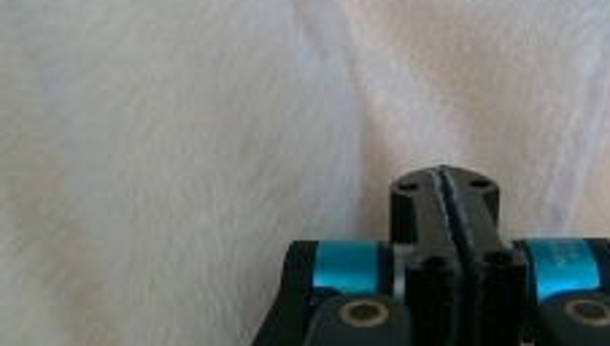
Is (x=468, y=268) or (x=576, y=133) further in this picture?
(x=576, y=133)

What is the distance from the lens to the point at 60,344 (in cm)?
11.7

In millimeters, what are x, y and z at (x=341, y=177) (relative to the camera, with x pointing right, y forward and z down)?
(9, 140, 1)

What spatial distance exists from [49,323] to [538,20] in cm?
14.1

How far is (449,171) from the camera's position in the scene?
0.392ft

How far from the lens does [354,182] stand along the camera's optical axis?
5.54 inches

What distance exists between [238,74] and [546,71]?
0.263 ft

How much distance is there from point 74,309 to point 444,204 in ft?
0.249

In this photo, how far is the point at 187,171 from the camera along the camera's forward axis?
0.137 metres

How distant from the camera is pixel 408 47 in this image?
0.537 feet

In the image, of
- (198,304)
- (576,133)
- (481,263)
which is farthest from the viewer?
(576,133)

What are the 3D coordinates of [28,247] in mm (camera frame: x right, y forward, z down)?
(-58, 132, 16)

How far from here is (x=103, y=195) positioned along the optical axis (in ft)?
0.441

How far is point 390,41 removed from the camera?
16.5cm

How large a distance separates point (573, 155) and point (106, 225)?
111 mm

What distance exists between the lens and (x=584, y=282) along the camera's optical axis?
78 millimetres

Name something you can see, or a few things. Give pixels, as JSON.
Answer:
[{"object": "towel", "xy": [76, 144]}]
